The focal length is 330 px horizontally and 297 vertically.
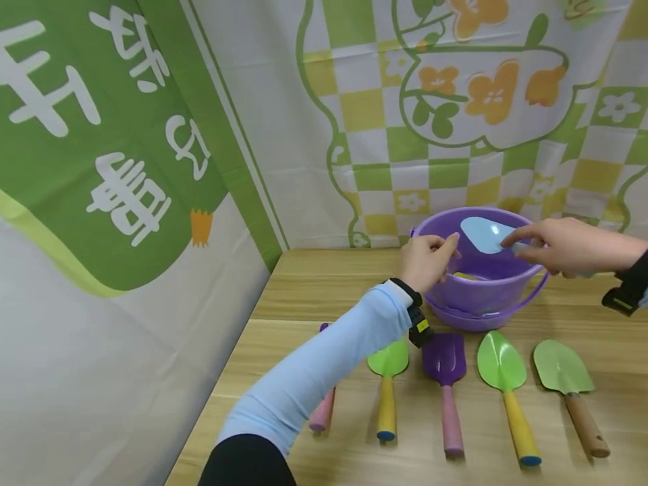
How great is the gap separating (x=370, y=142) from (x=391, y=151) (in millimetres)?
42

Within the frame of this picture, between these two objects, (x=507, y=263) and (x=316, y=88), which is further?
(x=507, y=263)

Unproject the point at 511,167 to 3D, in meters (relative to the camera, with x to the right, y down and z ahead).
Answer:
(0.362, -0.163, 0.602)

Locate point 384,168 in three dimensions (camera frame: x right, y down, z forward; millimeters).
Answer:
(119, -161, 631)

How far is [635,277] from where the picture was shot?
10.62 inches

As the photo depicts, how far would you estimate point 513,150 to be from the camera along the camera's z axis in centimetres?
58.0

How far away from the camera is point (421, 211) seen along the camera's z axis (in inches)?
26.87

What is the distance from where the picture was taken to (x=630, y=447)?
1.193 feet

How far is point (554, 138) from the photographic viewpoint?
53.8 centimetres

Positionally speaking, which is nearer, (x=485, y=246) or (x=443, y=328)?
(x=485, y=246)

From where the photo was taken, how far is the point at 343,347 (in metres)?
0.377

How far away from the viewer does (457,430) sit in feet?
1.440

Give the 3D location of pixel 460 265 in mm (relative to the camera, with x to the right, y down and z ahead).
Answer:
(296, 53, 692)

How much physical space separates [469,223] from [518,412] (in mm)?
304

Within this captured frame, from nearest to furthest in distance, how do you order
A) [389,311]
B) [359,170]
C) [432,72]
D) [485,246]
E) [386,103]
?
[389,311] → [485,246] → [432,72] → [386,103] → [359,170]

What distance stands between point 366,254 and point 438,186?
0.255m

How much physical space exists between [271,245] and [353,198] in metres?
0.256

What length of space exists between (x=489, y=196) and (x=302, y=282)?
449mm

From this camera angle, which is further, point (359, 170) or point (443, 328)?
point (359, 170)

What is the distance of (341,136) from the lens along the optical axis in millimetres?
606

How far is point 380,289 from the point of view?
1.300ft

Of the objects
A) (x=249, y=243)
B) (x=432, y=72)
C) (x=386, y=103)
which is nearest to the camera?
(x=432, y=72)

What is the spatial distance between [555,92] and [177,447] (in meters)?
0.865
